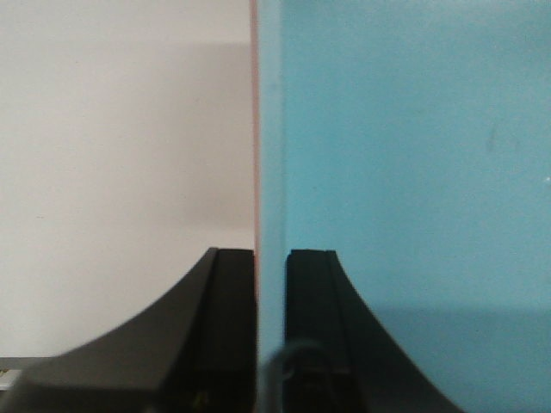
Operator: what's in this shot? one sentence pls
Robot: Two black gripper jaws sit on either side of a pale upright edge, with a plain light blue surface on the right and an off-white one on the left.
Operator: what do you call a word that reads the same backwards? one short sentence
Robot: It's called a palindrome.
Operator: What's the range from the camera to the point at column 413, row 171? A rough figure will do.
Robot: 7 in
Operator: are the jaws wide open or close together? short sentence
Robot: They are close together.
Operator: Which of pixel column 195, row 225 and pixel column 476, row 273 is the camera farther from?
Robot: pixel column 195, row 225
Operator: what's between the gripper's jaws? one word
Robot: Edge
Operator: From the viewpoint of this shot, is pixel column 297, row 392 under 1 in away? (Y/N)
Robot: N
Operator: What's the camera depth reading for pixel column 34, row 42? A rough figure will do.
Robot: 11 in
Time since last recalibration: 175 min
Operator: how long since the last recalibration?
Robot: 175 minutes
